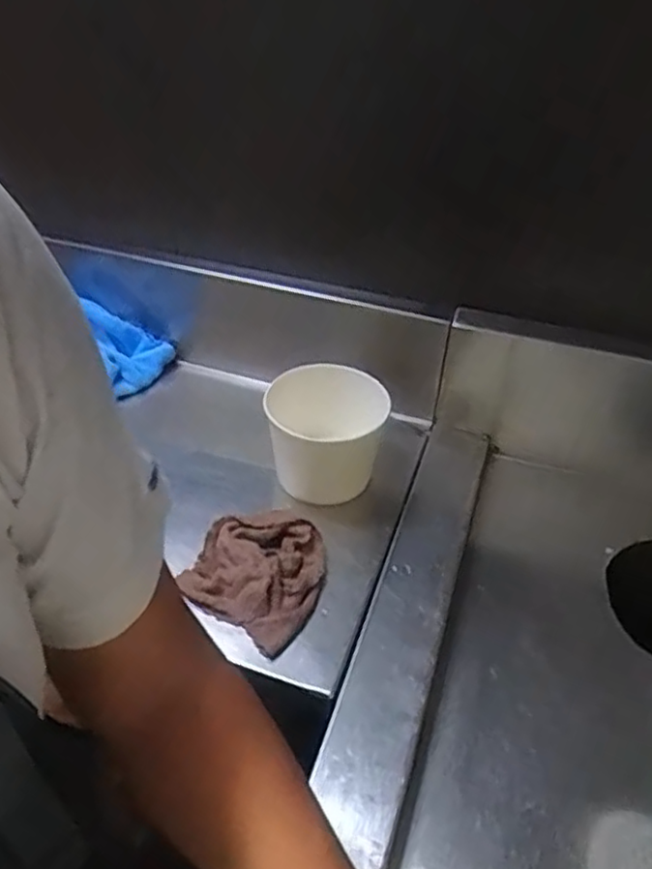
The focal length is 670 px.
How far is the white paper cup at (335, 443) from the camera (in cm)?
75.8
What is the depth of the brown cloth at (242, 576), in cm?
67.0
